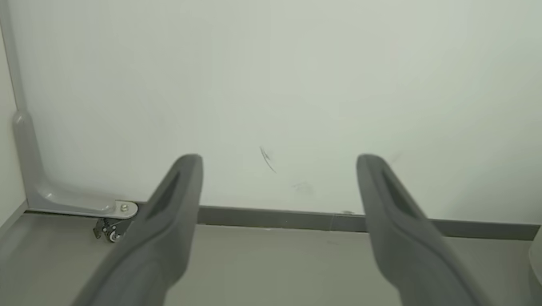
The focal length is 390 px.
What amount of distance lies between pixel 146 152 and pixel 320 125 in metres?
0.327

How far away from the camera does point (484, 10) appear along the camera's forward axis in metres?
0.613

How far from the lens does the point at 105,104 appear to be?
2.285 ft

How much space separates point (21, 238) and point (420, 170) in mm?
766

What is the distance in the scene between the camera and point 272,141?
0.740 m

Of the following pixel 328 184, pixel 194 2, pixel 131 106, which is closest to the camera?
pixel 194 2

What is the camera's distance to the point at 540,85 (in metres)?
0.683

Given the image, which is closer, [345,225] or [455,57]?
[455,57]

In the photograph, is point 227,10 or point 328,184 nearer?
point 227,10

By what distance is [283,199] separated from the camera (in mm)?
811

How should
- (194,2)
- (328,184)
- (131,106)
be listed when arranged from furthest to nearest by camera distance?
(328,184), (131,106), (194,2)

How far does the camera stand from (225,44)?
64.4 cm

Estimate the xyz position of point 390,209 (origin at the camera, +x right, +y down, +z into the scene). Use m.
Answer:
(0.026, 0.012, 0.085)

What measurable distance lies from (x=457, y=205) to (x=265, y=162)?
42.0 cm

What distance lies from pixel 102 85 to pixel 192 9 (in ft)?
0.686

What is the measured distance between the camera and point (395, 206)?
8.5 centimetres

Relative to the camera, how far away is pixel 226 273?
729 mm

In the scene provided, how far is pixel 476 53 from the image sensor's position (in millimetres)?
652

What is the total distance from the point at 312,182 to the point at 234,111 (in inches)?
8.46

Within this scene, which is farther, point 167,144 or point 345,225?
point 345,225

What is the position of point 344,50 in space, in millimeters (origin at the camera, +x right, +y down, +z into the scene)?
(124, -172, 649)

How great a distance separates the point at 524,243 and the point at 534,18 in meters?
0.493

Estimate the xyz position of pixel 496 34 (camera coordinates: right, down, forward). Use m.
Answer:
(0.385, -0.200, 0.633)
